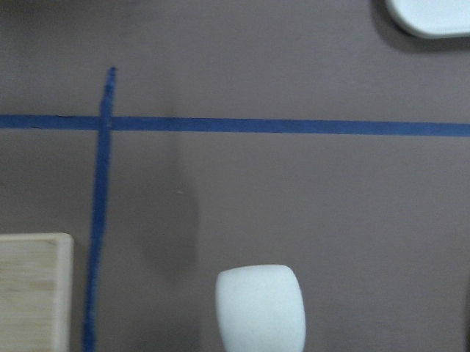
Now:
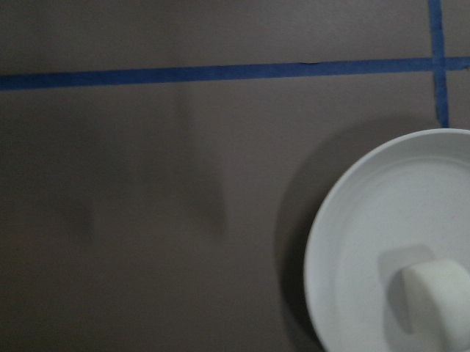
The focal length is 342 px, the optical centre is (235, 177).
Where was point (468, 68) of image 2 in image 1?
out of view
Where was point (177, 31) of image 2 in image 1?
out of view
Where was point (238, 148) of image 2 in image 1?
out of view
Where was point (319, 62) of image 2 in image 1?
out of view
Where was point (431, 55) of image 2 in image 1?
out of view
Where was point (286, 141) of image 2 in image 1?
out of view
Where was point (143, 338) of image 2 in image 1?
out of view
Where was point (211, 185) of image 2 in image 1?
out of view
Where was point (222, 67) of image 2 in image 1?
out of view
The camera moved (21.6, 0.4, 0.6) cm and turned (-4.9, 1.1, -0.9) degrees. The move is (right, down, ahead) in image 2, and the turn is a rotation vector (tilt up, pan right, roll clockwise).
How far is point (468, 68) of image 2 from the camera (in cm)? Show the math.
Match in image 1: out of view, so can't triangulate
Depth by eye ~ 26.0 cm
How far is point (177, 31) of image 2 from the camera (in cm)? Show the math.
Match in image 1: out of view, so can't triangulate
Depth by eye ~ 24.2 cm
